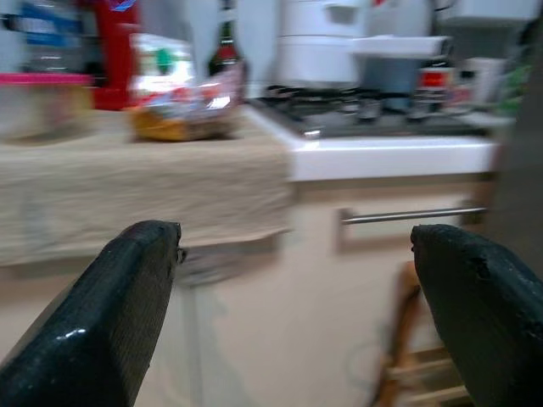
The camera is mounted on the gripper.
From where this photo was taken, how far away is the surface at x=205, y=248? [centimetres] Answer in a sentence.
The distance between the lens and the surface at x=205, y=248 is 38.7 cm.
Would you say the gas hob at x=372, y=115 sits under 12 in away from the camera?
No.
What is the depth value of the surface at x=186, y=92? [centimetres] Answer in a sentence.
The surface at x=186, y=92 lies at roughly 38.1 cm from the camera.
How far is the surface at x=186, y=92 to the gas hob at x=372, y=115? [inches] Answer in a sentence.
The vector from the surface at x=186, y=92 to the gas hob at x=372, y=115 has a length of 9.6 in.
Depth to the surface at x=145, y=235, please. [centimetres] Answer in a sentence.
The camera sees the surface at x=145, y=235 at a depth of 8.2 cm.
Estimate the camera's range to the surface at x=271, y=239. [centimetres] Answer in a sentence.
In camera coordinates, the surface at x=271, y=239 has a depth of 41.2 cm.
